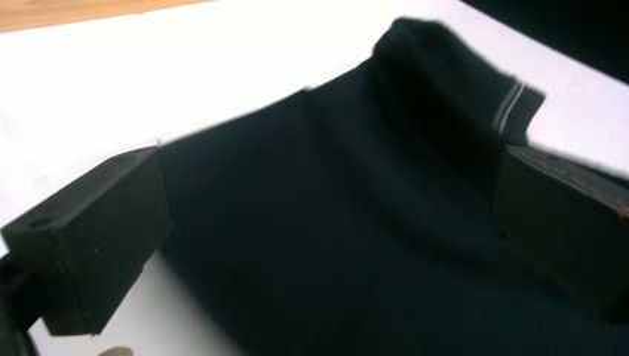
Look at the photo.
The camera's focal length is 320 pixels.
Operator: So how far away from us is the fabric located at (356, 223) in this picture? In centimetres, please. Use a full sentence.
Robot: The camera is separated from the fabric located at (356, 223) by 18.0 centimetres.
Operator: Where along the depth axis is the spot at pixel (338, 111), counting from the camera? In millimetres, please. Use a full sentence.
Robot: The range from the camera to the spot at pixel (338, 111) is 232 millimetres.
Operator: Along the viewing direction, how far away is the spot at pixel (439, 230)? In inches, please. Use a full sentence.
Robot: The camera is separated from the spot at pixel (439, 230) by 7.4 inches.
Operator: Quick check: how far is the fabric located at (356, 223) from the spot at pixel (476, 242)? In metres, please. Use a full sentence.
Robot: The fabric located at (356, 223) and the spot at pixel (476, 242) are 0.072 metres apart.
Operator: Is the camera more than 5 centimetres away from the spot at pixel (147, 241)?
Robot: yes
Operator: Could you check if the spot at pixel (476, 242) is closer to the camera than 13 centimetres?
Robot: no
